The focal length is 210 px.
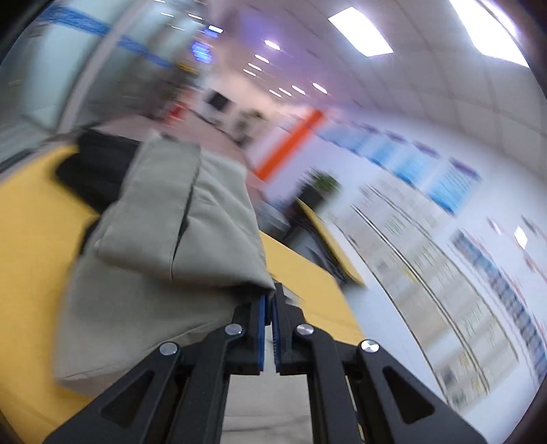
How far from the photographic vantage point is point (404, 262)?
5.204 feet

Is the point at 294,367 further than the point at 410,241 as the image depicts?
No

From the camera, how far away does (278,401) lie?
0.883 feet

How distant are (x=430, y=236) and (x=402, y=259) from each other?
350 millimetres

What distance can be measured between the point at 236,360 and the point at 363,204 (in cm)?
246.5

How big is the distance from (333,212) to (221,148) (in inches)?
113.87

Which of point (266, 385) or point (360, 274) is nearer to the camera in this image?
point (266, 385)

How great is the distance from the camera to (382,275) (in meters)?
1.714

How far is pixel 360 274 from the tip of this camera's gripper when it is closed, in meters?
2.038

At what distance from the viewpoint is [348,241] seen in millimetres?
2174

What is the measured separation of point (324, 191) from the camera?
273.5 centimetres

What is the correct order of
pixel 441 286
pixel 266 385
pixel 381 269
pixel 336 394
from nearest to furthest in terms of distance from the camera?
pixel 336 394 → pixel 266 385 → pixel 441 286 → pixel 381 269

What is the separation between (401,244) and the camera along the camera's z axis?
5.503 ft

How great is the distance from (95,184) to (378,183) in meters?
2.521

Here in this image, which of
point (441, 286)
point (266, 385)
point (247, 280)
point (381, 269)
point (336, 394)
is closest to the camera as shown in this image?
point (336, 394)

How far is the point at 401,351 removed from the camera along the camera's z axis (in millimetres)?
1253

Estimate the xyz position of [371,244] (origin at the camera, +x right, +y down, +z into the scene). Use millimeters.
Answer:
(1069, 83, 1943)

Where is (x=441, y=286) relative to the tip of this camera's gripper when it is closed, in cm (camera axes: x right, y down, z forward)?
(141.9, 37.7, 108.5)

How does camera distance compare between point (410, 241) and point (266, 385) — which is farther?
point (410, 241)

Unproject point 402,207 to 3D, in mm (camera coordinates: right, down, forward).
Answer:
(1386, -287, 1800)

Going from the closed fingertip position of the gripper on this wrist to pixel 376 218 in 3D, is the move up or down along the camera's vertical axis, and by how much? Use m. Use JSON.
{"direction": "up", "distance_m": 0.221}

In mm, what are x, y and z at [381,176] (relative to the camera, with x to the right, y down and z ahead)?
(1363, -710, 2143)

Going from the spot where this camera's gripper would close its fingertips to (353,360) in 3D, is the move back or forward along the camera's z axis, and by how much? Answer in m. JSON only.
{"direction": "back", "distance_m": 0.068}

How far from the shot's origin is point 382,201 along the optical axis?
2028 millimetres

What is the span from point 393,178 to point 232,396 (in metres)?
2.479

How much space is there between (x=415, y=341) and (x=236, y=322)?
1.827m

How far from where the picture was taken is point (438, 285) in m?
1.247
